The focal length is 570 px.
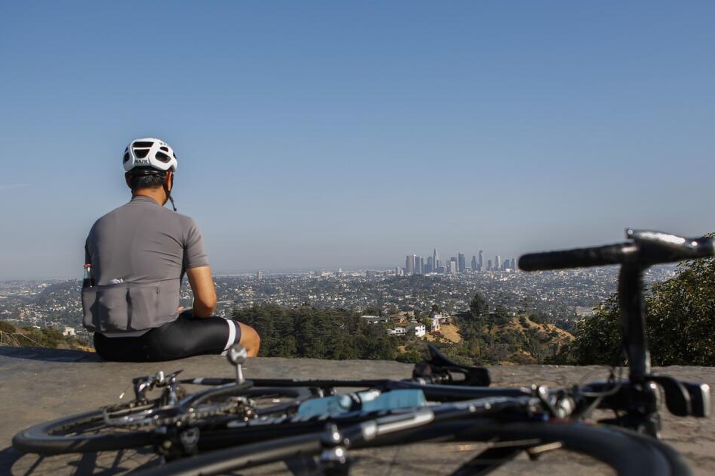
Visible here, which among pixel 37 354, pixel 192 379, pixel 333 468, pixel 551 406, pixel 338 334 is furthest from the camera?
pixel 338 334

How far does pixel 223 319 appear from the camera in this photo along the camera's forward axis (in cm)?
474

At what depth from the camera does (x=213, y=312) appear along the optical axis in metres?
4.84

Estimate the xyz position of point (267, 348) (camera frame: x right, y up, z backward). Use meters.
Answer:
(-2.55, -3.18, -16.18)

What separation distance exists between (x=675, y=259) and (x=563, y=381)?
6.94ft

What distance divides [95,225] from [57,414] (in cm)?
148

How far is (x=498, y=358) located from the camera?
23.9 metres

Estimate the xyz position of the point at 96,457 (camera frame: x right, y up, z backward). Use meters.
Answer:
(-1.31, -1.11, -2.83)

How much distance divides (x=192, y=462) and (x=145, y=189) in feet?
11.5

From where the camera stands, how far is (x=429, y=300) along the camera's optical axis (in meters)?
54.0

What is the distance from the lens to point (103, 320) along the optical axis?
4223 millimetres

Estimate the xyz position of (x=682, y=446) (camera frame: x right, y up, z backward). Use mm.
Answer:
(1515, -977, -2553)

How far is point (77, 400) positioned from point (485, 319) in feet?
120

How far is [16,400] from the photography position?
3860 mm

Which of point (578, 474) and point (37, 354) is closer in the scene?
point (578, 474)

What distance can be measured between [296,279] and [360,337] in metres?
46.2

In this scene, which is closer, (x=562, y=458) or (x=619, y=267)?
(x=619, y=267)

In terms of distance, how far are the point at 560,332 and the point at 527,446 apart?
35.8 m

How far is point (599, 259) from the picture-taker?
1801 millimetres

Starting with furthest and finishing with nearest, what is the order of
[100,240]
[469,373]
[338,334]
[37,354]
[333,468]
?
[338,334] → [37,354] → [100,240] → [469,373] → [333,468]

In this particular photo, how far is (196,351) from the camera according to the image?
464 centimetres

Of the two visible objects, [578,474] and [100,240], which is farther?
[100,240]

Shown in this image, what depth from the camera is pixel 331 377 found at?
4.07 m
